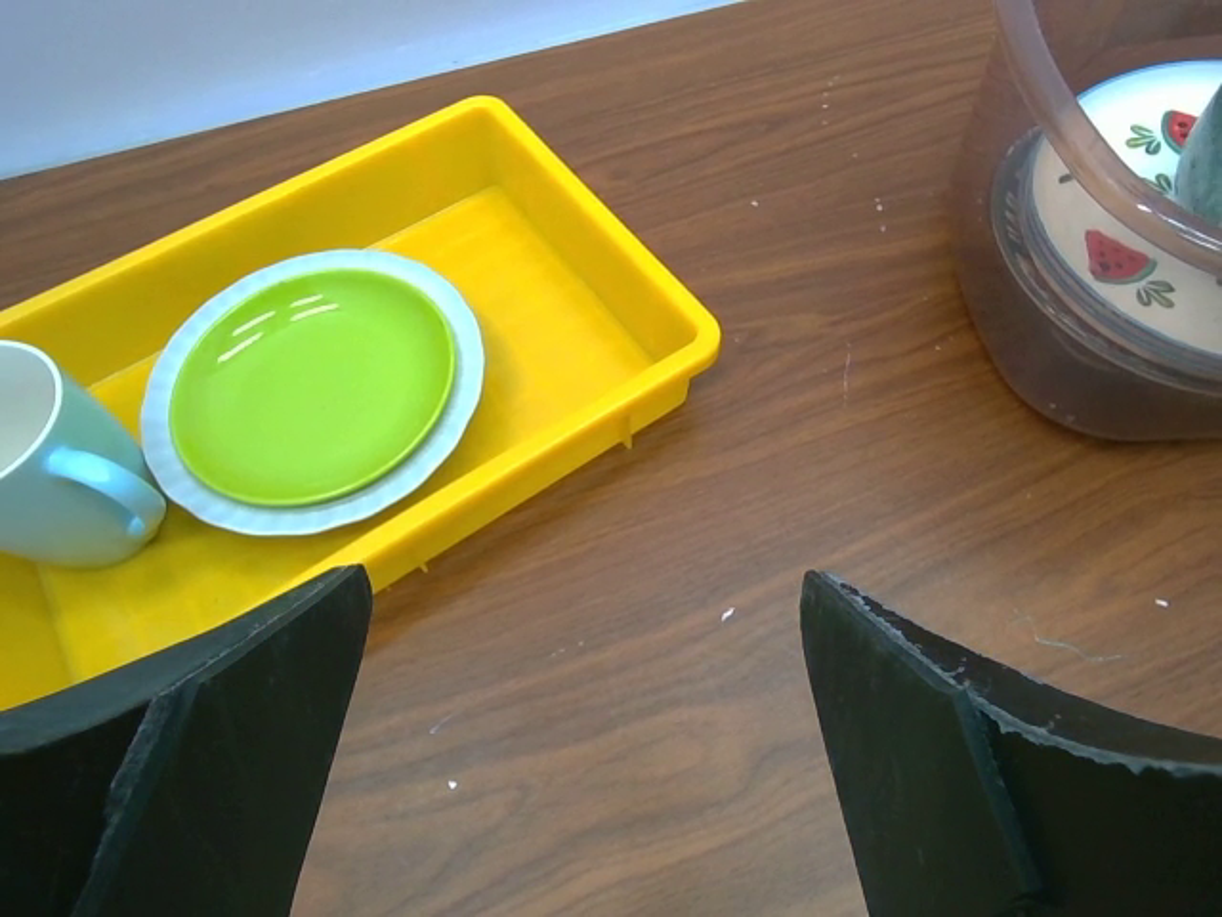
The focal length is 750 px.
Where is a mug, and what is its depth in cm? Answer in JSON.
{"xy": [83, 505], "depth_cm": 33.0}
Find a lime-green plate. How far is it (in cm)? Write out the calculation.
Location: (319, 381)
Opposite edges: (174, 386), (449, 386)
Apparent size = 449 − 174 = 275 px
Actual size ≈ 14.7 cm
Depth = focal length × actual size / apparent size = 750 × 14.7 / 275 = 40.1 cm
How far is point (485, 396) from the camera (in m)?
0.427
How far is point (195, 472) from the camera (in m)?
0.360
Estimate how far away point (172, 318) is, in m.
0.437
